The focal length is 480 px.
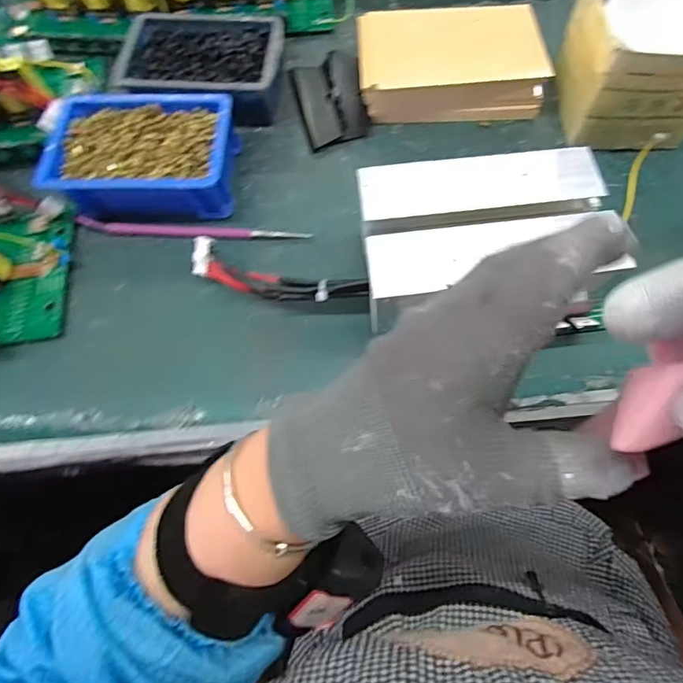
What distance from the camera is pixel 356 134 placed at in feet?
1.457

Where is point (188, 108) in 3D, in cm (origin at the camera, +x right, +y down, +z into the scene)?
(-13.4, -20.8, 41.2)

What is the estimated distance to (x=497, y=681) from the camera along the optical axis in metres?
0.233

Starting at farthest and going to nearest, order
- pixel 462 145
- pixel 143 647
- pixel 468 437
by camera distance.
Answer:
pixel 462 145 → pixel 143 647 → pixel 468 437

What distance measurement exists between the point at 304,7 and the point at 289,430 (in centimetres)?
49.5

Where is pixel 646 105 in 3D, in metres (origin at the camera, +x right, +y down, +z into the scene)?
(0.255, -0.198, 0.358)

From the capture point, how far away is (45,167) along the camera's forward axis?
1.305ft

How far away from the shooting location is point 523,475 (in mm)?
177

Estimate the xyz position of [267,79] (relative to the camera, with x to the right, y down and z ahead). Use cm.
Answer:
(-6.5, -23.8, 41.2)

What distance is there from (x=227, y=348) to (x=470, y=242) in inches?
8.23

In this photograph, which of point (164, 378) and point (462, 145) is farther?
point (462, 145)

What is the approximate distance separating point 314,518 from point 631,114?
1.324ft

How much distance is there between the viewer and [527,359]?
0.178 metres

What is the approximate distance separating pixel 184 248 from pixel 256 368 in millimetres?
127

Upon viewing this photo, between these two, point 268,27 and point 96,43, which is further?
point 96,43

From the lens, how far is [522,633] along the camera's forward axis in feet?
0.931

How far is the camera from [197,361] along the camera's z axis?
39.1cm

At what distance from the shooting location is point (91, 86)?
1.561ft

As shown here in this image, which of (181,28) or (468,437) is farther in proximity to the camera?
(181,28)

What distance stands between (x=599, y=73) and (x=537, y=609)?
0.408m

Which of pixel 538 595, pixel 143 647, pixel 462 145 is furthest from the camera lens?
pixel 462 145

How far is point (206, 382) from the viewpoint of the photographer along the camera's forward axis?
38.6cm

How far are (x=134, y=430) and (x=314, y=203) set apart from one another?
9.23 inches
